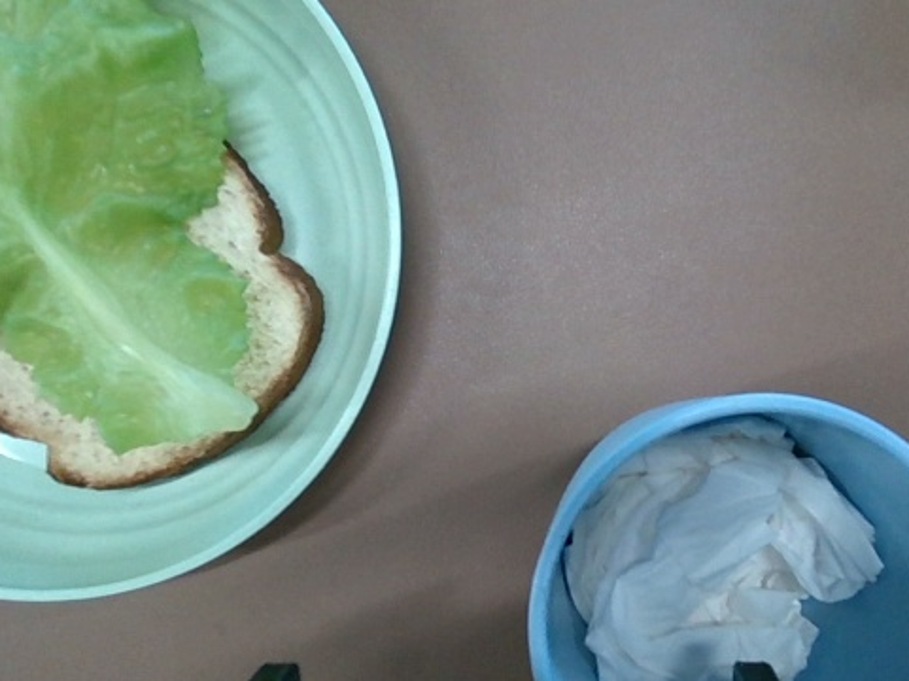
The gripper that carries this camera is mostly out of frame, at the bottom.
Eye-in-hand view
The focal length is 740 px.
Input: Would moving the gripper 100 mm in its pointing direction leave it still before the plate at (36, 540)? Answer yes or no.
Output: No
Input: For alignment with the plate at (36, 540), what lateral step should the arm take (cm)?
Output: 14.3 cm left
